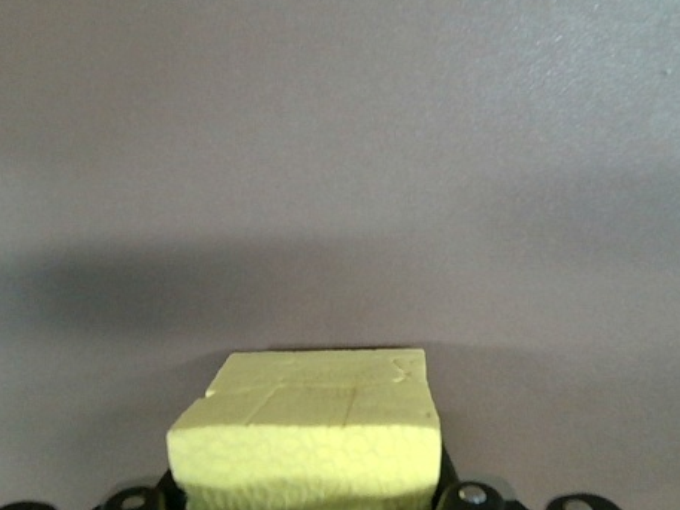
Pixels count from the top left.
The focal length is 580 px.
The z-distance from the camera to the spot at pixel [57, 92] is 19.1 centimeters.
The distance from the camera to the spot at pixel [148, 277] is 19.7 centimeters.
Along the optical axis, the spot at pixel [470, 356] is offset behind the spot at pixel [195, 436] by 5.4 centimeters.
Depth comparison of the spot at pixel [363, 394] and the spot at pixel [575, 485]: the farther is the spot at pixel [575, 485].
The spot at pixel [109, 454] lies at roughly 21.0 centimeters from the camera.
The spot at pixel [575, 485] and the spot at pixel [195, 436] sit about 12.9 centimeters from each other.
